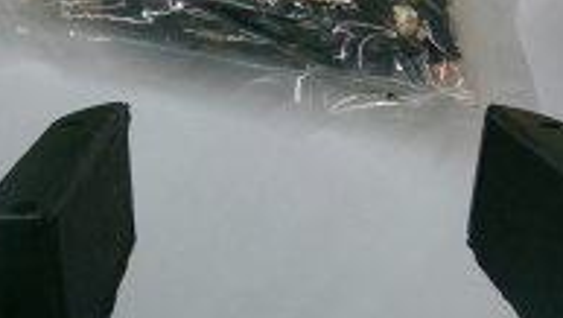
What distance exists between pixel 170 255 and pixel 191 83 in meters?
0.082

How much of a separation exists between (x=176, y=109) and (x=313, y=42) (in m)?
0.060

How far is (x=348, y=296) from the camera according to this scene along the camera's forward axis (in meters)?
0.203

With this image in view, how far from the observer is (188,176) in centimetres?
22.7

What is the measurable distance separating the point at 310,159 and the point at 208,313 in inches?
2.97

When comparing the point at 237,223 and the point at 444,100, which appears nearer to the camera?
the point at 237,223

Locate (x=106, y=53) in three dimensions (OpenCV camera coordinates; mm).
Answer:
(-73, -43, 262)

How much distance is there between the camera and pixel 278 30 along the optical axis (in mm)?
251

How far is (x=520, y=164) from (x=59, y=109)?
19.8 centimetres

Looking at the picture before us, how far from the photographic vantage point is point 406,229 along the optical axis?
0.225 meters

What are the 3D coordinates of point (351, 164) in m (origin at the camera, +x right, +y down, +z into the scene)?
(0.026, 0.002, 0.242)

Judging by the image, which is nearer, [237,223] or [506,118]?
[506,118]

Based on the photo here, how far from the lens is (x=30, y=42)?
256 millimetres

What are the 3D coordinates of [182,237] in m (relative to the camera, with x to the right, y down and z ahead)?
(-0.033, 0.026, 0.209)

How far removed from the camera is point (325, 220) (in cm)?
22.2

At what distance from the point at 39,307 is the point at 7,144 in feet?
0.535

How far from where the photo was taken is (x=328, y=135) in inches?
9.84

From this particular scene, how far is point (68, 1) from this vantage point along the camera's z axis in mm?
257

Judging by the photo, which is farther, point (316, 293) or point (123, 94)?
point (123, 94)

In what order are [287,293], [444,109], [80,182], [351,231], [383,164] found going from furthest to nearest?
[444,109], [383,164], [351,231], [287,293], [80,182]

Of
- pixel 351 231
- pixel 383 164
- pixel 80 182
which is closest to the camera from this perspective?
pixel 80 182

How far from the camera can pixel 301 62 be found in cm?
25.0

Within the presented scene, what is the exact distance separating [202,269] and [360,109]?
0.100m
